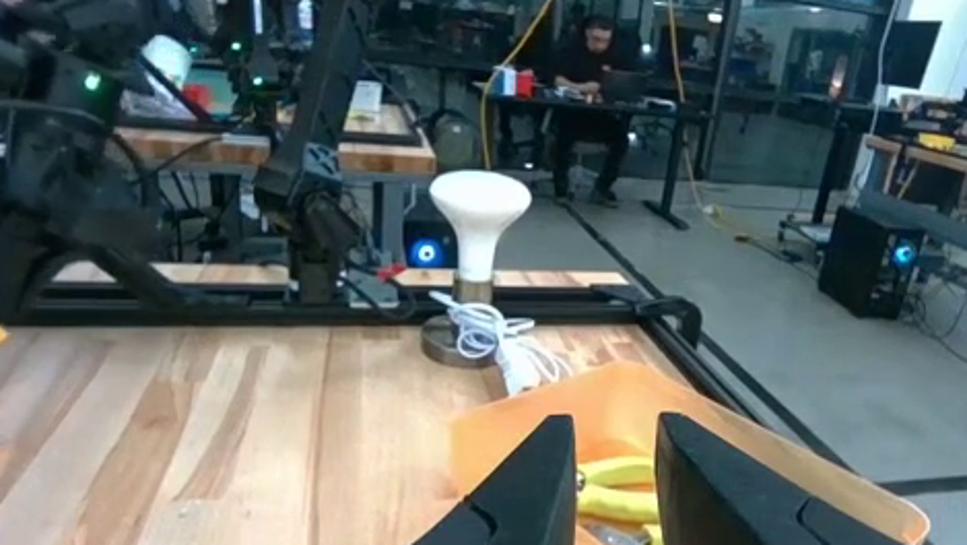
Question: Along the viewing direction, how far away is the orange bin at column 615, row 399, in centimeters?
Answer: Roughly 54.8 cm.

